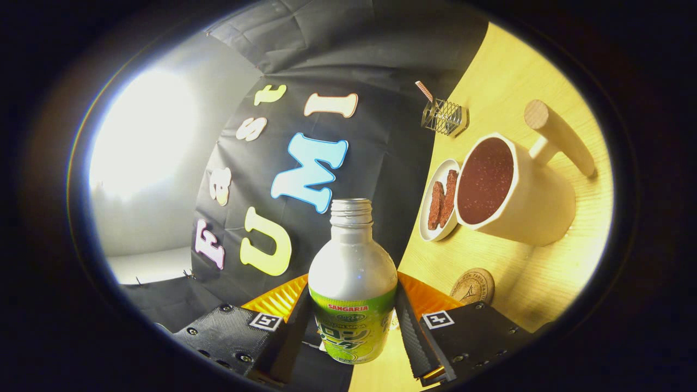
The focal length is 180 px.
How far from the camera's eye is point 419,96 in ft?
2.269

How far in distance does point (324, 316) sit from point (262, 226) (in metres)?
0.762

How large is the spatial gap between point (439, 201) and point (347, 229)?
33.9 cm

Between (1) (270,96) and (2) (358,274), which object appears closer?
(2) (358,274)

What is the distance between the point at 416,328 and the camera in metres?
0.065

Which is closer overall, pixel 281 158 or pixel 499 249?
pixel 499 249

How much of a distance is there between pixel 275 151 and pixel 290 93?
1.500 feet

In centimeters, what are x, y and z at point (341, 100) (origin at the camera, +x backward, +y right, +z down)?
(-75.5, -6.3, -58.6)

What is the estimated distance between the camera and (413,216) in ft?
2.097

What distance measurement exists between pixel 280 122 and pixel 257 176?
351 mm

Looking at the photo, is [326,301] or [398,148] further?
[398,148]

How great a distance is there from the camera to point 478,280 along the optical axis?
0.169 meters

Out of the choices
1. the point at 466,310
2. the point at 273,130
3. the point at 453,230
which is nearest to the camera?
the point at 466,310

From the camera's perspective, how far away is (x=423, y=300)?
0.091 metres

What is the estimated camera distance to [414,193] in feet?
2.125

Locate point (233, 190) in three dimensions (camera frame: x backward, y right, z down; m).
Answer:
(-0.812, -0.650, -0.078)

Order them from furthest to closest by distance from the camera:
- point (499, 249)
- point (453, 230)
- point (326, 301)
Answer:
point (453, 230)
point (499, 249)
point (326, 301)

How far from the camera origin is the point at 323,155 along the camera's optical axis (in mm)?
727

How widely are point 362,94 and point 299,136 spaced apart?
40.2 cm

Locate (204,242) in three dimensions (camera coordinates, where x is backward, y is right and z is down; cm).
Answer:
(-84.5, -98.9, 29.8)

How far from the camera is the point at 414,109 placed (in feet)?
2.257

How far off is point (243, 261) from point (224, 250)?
7.03 inches

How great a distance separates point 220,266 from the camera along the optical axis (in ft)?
2.624
